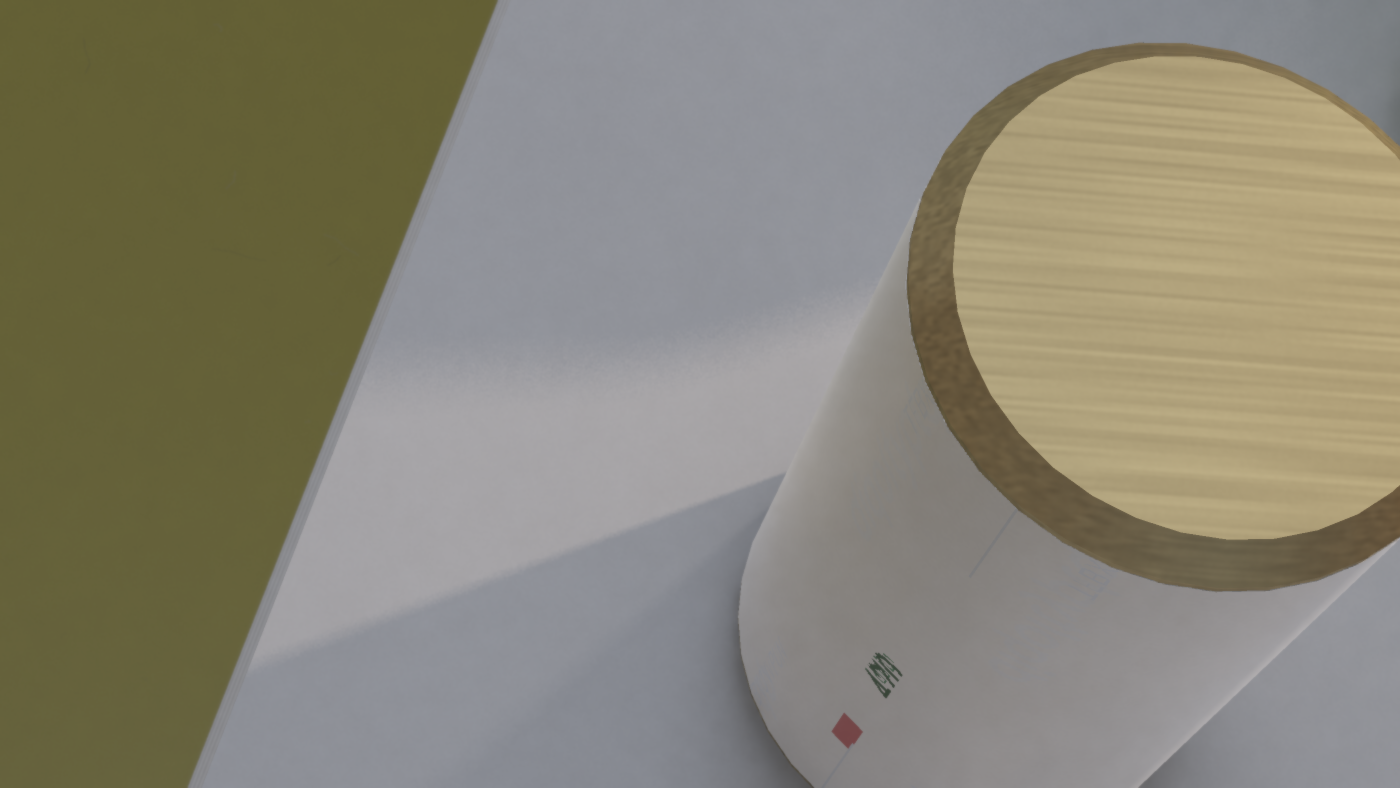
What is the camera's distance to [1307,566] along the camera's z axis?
318 millimetres

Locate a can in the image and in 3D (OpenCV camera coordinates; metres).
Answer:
(1090, 433), at (0.041, 0.004, 0.317)

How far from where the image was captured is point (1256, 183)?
1.091 ft

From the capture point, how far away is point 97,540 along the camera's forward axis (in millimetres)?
1144

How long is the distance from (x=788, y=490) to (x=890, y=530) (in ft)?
0.159

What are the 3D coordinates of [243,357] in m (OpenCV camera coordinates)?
(-0.180, -0.014, 1.182)

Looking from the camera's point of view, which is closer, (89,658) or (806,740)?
(806,740)

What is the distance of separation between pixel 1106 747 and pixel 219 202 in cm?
87.8

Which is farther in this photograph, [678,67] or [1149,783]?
[678,67]

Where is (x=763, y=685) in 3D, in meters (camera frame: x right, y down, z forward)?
(0.009, 0.041, 0.417)

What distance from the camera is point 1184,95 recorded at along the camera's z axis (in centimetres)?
33.6

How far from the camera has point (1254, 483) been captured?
318 mm

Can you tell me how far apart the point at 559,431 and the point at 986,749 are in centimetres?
9.4

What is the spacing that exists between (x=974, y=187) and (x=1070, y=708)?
2.71 inches

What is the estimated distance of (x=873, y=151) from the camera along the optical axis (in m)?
0.467

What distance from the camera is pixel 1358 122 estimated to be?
0.338 metres

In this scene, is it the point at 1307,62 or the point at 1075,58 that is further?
the point at 1307,62

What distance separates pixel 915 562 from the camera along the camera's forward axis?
13.64 inches
